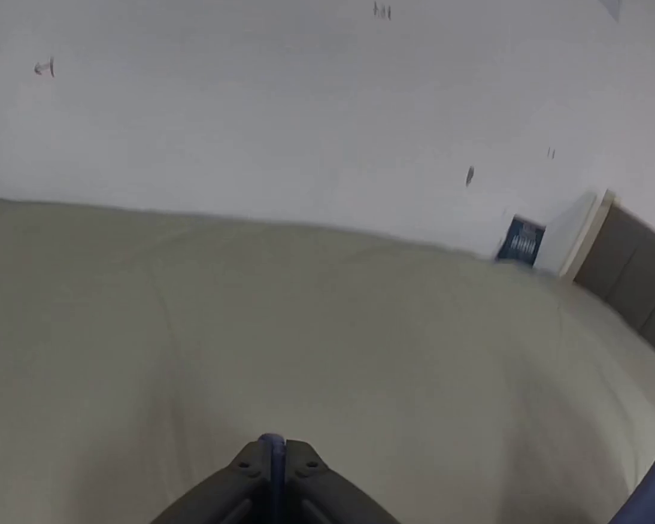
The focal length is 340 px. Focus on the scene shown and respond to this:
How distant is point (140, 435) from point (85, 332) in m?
0.14

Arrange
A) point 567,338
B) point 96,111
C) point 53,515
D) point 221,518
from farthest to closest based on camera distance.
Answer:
point 567,338 → point 96,111 → point 53,515 → point 221,518

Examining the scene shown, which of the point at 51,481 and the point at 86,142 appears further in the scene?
the point at 86,142

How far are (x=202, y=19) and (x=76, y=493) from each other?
0.71 meters

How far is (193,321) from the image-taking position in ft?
1.15

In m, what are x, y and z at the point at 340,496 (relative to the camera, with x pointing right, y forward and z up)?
(0.005, 0.072, -0.058)

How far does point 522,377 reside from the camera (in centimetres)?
43.2

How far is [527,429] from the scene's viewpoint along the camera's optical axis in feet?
1.12

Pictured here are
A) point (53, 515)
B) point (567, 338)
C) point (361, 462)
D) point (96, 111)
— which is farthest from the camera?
point (567, 338)

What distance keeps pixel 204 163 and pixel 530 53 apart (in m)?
0.84

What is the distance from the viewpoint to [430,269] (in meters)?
0.67

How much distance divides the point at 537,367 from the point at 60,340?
649 mm

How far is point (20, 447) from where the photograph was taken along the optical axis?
0.512 feet

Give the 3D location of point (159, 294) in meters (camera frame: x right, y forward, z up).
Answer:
(-0.201, 0.373, -0.037)

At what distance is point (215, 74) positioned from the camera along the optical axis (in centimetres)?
55.9

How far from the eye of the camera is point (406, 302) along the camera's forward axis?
0.52 metres

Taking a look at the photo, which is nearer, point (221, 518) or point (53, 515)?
point (221, 518)

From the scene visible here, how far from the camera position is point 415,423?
0.31 meters

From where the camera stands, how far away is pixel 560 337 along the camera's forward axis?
0.59 metres

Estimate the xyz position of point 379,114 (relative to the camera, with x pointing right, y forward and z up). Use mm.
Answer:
(116, 681, 314)

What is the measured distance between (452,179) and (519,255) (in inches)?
15.58

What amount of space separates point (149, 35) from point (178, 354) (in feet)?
1.89

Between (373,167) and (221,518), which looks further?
(373,167)
